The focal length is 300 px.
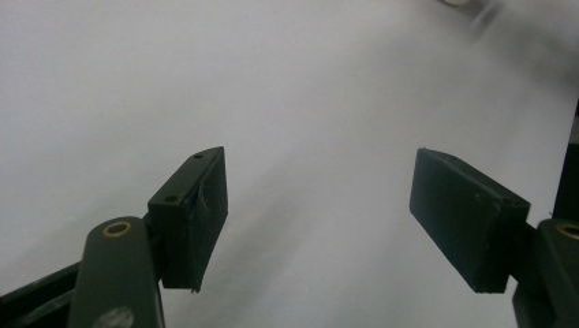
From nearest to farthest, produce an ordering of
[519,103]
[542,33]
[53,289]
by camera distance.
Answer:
[53,289], [519,103], [542,33]

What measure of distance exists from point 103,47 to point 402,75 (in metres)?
0.215

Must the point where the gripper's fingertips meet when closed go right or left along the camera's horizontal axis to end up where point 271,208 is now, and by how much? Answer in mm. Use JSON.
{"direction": "left", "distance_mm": 20}

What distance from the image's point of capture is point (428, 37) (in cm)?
27.3

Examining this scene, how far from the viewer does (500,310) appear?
0.522 ft

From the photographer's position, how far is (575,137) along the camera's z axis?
0.825 feet

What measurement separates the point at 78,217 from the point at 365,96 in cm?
18.9

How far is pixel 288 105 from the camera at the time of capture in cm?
19.7

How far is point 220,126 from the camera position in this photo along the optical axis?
6.97 inches

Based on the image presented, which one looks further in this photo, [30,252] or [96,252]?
[30,252]

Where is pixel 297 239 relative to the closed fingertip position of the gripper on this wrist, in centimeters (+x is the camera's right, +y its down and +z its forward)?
(-0.6, 3.7, 4.2)

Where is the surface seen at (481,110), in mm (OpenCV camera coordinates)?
(156, -44, 240)

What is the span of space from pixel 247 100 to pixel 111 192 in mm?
94

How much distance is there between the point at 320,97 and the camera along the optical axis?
0.678ft

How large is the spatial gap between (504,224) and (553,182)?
207mm

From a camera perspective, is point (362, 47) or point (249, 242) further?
point (362, 47)

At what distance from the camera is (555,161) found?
23.0 centimetres

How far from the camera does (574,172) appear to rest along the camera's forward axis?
0.754ft

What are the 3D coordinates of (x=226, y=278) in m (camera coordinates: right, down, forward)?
(-0.030, 0.053, 0.138)

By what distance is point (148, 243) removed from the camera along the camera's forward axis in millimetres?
64

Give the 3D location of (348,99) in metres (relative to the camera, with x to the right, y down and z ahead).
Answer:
(0.042, -0.047, 0.212)

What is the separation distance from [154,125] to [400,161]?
15.3cm

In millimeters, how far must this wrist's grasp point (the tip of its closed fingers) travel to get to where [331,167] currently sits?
71

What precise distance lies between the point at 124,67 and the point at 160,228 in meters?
0.153

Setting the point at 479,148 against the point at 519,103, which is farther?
the point at 519,103

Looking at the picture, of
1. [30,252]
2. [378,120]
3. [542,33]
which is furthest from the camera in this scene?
[542,33]

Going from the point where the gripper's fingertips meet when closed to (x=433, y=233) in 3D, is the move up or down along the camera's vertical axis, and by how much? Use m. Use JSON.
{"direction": "down", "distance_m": 0.020}
